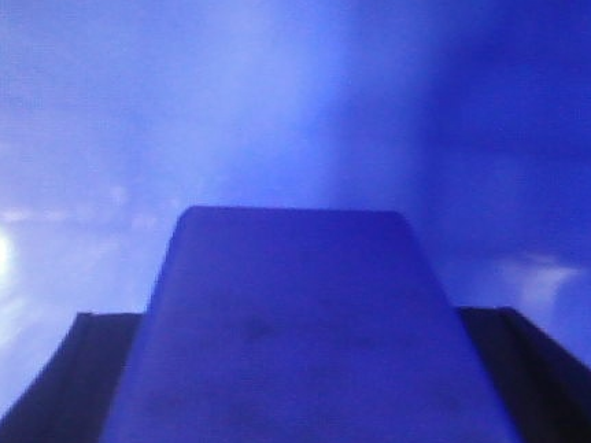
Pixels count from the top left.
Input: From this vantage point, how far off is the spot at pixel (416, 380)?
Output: That's 3.0 inches.
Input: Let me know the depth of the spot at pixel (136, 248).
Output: 7.9 inches or so.
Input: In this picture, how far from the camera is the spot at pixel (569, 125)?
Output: 8.5 inches or so.
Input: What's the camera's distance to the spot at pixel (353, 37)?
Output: Depth: 7.9 inches.
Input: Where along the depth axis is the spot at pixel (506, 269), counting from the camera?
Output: It's 8.6 inches away.
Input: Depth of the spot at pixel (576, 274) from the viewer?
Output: 8.7 inches.
